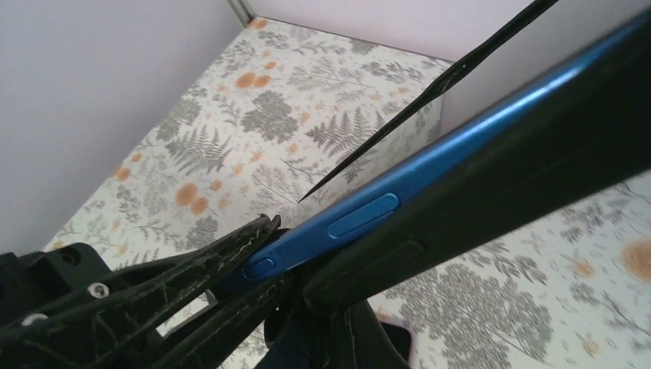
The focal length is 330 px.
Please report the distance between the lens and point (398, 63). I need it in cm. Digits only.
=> 50.1
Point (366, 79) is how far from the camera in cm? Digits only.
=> 50.8
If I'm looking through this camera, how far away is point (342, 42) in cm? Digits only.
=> 56.9
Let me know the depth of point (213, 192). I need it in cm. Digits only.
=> 50.9
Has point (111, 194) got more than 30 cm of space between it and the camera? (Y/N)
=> Y
